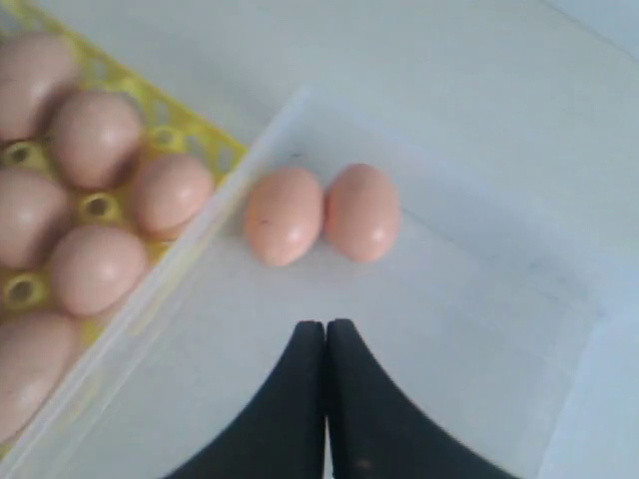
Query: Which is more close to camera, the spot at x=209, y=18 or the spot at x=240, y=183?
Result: spot at x=240, y=183
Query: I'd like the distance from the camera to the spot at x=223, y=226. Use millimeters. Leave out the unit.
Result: 288
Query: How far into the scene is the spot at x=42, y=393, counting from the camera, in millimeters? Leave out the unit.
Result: 193
